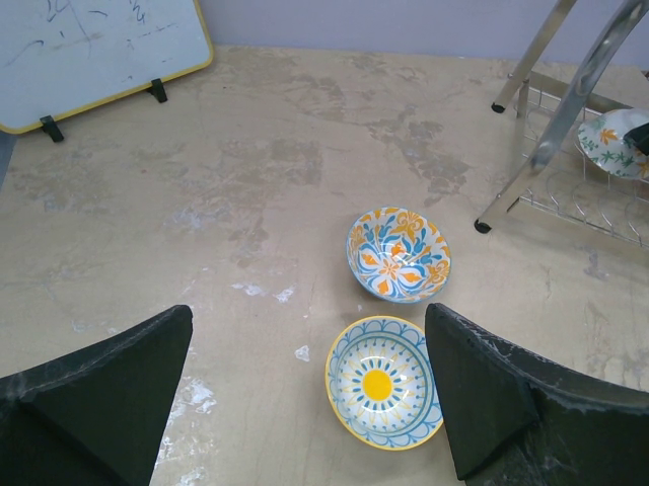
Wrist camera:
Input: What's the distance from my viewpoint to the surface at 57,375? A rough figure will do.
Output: 0.09 meters
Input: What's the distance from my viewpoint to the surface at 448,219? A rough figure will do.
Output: 0.54 meters
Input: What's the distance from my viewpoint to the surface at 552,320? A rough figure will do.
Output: 0.49 meters
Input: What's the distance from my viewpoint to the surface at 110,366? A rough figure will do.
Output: 0.10 meters
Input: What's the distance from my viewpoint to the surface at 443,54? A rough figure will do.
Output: 0.73 meters
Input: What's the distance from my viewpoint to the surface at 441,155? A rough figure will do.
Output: 0.60 meters
